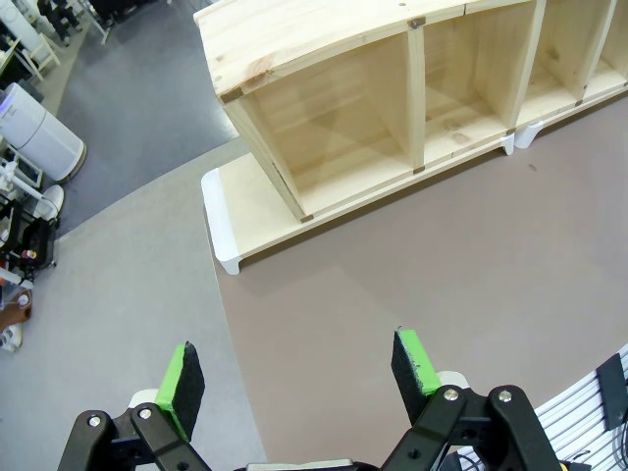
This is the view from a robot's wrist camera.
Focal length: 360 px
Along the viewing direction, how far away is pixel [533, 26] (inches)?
12.8 inches
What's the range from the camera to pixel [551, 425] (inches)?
19.5 inches
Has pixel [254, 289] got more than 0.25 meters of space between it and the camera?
yes
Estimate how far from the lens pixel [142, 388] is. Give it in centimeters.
148.9 centimeters
